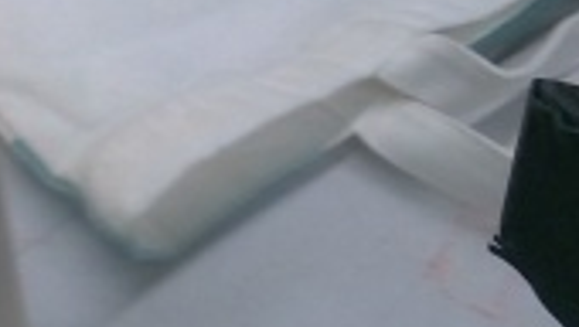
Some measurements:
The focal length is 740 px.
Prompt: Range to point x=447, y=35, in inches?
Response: Estimated at 11.3 in.

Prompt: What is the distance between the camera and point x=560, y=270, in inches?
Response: 3.9 in from the camera.

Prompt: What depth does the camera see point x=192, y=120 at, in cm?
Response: The depth is 23.1 cm.

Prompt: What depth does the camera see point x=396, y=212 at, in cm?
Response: Estimated at 25.5 cm.

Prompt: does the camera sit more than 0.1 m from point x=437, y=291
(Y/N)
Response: Y

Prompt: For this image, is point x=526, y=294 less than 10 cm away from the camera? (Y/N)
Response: N

